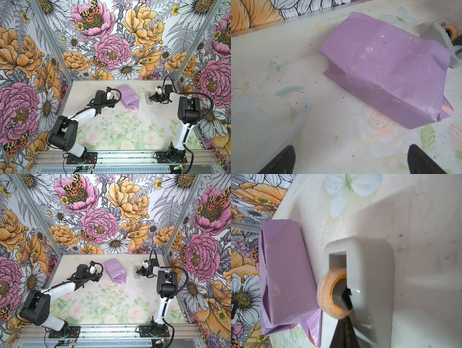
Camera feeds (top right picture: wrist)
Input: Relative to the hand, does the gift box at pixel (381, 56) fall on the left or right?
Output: Right, judging by the image.
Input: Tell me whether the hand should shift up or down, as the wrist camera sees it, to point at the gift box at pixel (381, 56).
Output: Up in the wrist-cam view.
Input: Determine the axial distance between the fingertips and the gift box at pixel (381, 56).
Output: Roughly 149 millimetres ahead of the tips.
